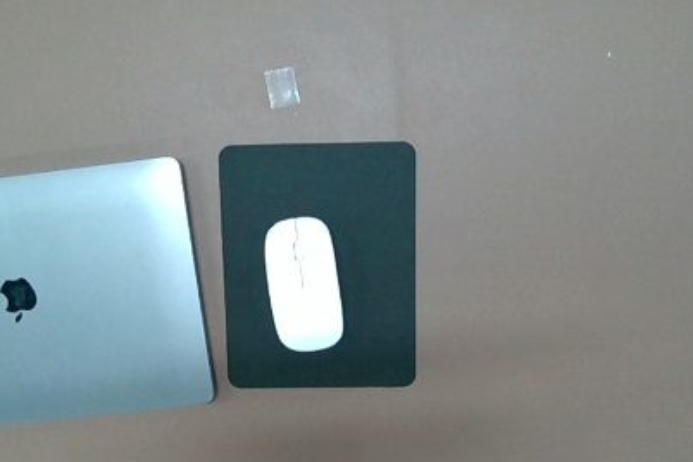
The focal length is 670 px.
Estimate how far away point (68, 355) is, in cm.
57.5
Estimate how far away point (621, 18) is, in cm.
52.7
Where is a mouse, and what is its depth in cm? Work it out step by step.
Location: (300, 261)
Endpoints: (294, 217), (311, 350)
Size in pixels = sqrt((311 - 294)**2 + (350 - 217)**2) = 134 px
Real size ~ 11.3 cm
Depth = focal length * real size / size in pixels = 670 * 11.3 / 134 = 56.5 cm
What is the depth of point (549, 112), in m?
0.541
